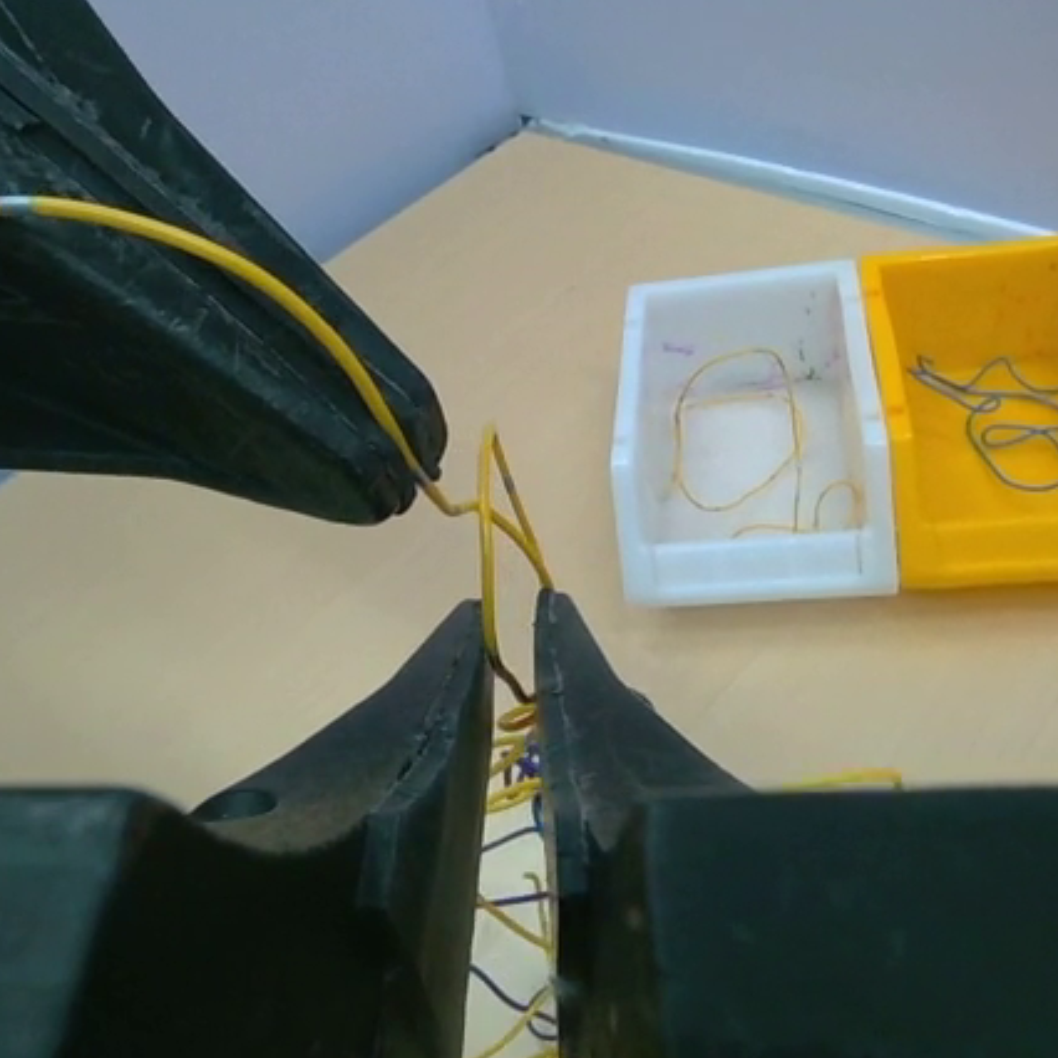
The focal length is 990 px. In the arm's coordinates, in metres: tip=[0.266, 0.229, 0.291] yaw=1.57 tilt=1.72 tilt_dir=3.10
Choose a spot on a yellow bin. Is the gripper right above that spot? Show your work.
Yellow bin: at (1044, 411)
Where the gripper would land: below the image
Error right in the image ≈ 0.213 m
Error up in the image ≈ 0.299 m
Image right, in the arm's axes = (cos(yaw), sin(yaw)) = (cos(1.57), sin(1.57)) = (0.001, 1.000)
Image up, in the arm's axes = (-sin(yaw), cos(yaw)) = (-1.000, 0.001)
Move = error right * image right + error up * image up = 0.213 * (0.001, 1.000) + 0.299 * (-1.000, 0.001) = (-0.299, 0.213) m
Target = tip + move = (0.266, 0.229) + (-0.299, 0.213) = (-0.033, 0.442) m
Distance to move = sqrt((-0.299)^2 + 0.213^2) = 0.367 m
Lined up (within 0.02 m)? 0.367 >= 0.02, so no
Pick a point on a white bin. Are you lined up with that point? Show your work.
White bin: at (711, 336)
Where the gripper would land: below the image
Error right in the image ≈ 0.055 m
Error up in the image ≈ 0.359 m
Image right, in the arm's axes = (cos(yaw), sin(yaw)) = (cos(1.57), sin(1.57)) = (0.001, 1.000)
Image up, in the arm's axes = (-sin(yaw), cos(yaw)) = (-1.000, 0.001)
Move = error right * image right + error up * image up = 0.055 * (0.001, 1.000) + 0.359 * (-1.000, 0.001) = (-0.359, 0.055) m
Target = tip + move = (0.266, 0.229) + (-0.359, 0.055) = (-0.093, 0.284) m
Distance to move = sqrt((-0.359)^2 + 0.055^2) = 0.363 m
Lined up (within 0.02 m)? 0.363 >= 0.02, so no
